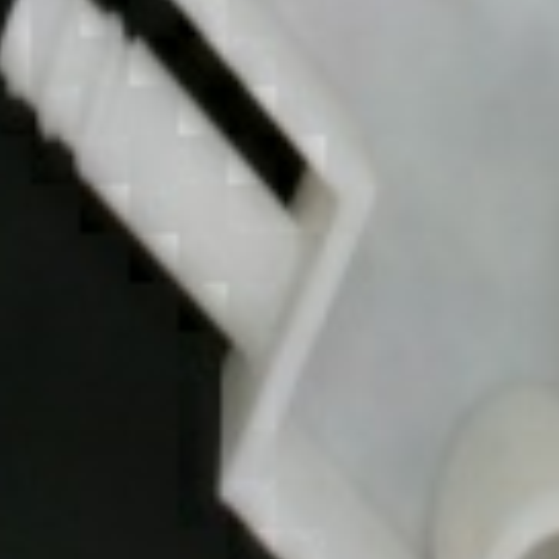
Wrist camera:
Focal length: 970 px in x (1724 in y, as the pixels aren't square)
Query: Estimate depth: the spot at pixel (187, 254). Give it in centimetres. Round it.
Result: Roughly 15 centimetres
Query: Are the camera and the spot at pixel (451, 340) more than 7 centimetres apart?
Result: Yes
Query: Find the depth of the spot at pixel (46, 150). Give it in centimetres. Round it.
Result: Roughly 17 centimetres
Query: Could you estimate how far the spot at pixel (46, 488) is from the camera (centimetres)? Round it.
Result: Roughly 18 centimetres
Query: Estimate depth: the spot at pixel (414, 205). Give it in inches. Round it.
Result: Roughly 7 inches
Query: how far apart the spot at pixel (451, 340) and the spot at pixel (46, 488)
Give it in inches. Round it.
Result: Roughly 3 inches
